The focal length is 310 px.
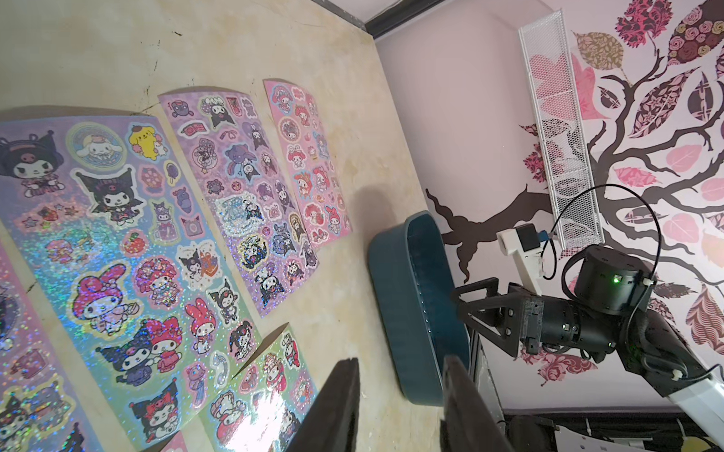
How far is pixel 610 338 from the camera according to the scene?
0.354 m

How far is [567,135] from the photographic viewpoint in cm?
59.3

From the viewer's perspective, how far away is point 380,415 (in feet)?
1.195

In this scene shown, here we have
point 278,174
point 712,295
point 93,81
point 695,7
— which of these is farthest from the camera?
point 712,295

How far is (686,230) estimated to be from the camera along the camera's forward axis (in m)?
0.566

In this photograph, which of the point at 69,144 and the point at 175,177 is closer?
the point at 69,144

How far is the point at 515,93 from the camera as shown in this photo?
2.028ft

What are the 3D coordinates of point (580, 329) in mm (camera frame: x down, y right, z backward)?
(120, 272, -361)

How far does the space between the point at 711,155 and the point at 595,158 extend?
0.646 ft

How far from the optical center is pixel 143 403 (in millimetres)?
181

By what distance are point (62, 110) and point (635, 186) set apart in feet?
2.745

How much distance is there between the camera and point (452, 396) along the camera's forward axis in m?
0.080

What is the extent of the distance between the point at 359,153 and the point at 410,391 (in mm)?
316

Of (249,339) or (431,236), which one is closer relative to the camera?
(249,339)

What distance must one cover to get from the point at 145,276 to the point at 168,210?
4.1 centimetres

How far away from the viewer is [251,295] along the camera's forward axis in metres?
0.253

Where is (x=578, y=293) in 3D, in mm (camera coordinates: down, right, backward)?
(81, 280, -372)

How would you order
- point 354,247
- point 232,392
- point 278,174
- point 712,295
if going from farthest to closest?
point 712,295 > point 354,247 > point 278,174 > point 232,392

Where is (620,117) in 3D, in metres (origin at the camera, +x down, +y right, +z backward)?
(-0.206, 0.527, -0.553)

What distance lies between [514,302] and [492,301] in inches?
0.97

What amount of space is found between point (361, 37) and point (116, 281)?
561 mm

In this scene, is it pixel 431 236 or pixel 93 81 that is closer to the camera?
pixel 93 81

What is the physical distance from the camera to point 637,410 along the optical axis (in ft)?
2.351
